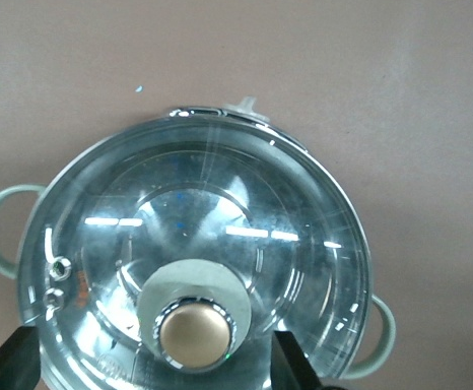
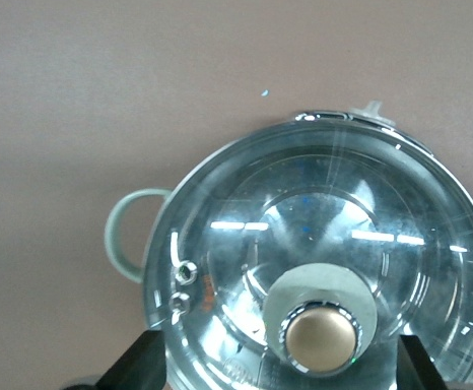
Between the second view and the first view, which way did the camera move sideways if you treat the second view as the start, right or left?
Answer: right
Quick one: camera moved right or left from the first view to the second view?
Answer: left
